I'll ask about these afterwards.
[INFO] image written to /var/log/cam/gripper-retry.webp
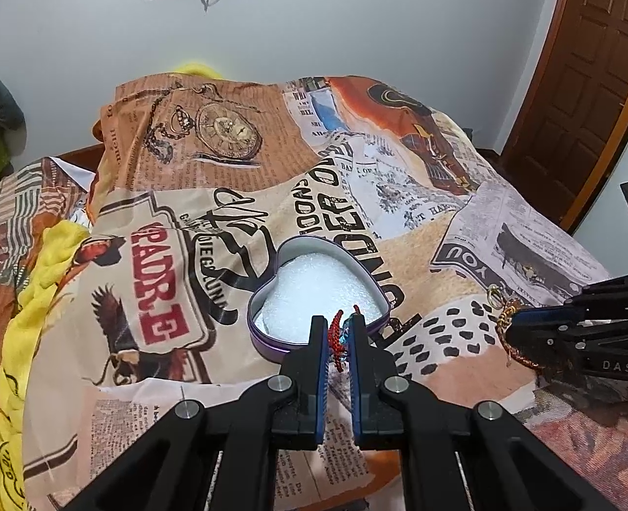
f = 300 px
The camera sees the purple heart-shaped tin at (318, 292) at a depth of 9.0 in.
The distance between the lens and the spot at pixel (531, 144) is 61.3 in.
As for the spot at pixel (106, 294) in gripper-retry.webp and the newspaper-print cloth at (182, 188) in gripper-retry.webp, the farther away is the newspaper-print cloth at (182, 188) in gripper-retry.webp.
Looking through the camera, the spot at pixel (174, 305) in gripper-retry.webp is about 8.6 in away.
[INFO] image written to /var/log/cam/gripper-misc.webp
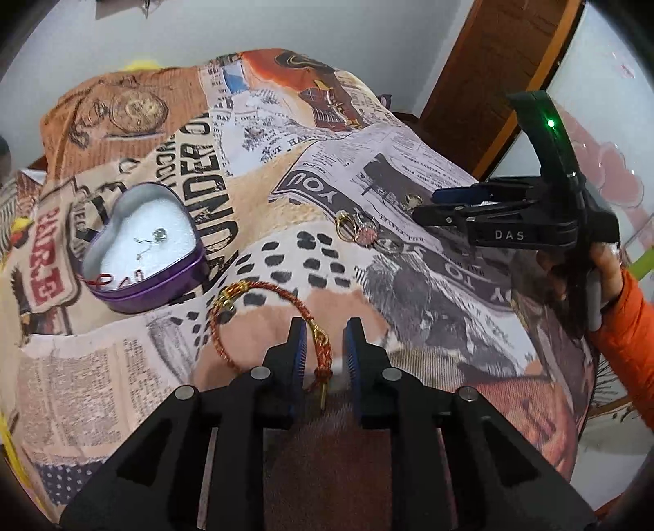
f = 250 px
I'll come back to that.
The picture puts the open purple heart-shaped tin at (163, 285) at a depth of 5.4 in.
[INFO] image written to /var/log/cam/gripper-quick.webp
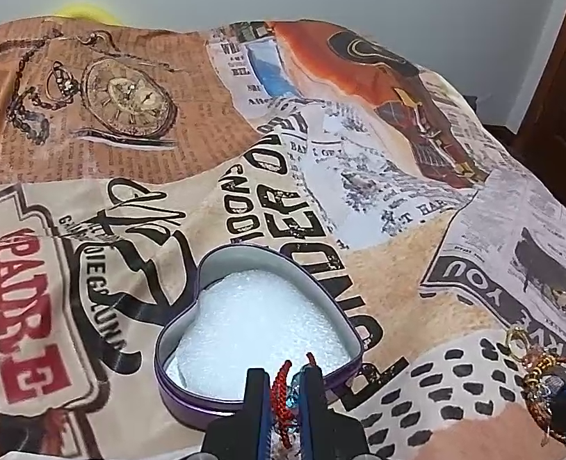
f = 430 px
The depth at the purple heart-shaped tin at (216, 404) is 7.0 in.
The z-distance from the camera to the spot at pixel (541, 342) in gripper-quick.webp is 8.5 in.
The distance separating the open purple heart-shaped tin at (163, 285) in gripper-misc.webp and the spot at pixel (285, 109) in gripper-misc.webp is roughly 13.0 in.
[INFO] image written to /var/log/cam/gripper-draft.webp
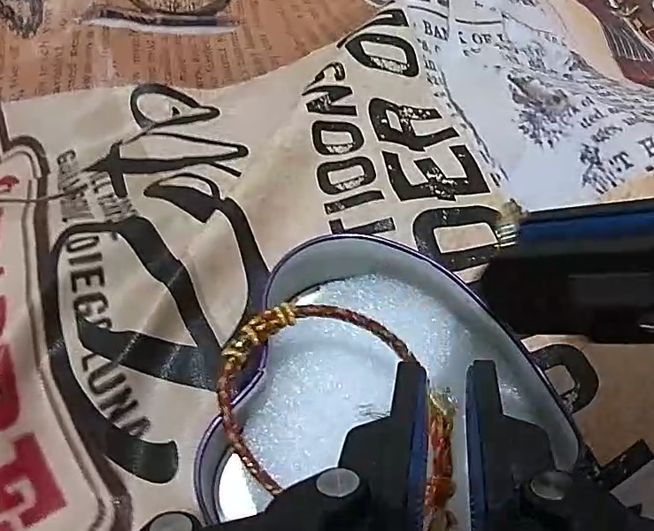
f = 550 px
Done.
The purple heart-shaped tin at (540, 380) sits 5.4 in from the camera.
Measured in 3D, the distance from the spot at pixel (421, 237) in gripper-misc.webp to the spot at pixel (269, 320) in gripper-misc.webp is 5.3 in.
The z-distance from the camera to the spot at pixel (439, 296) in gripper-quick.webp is 9.4 in.
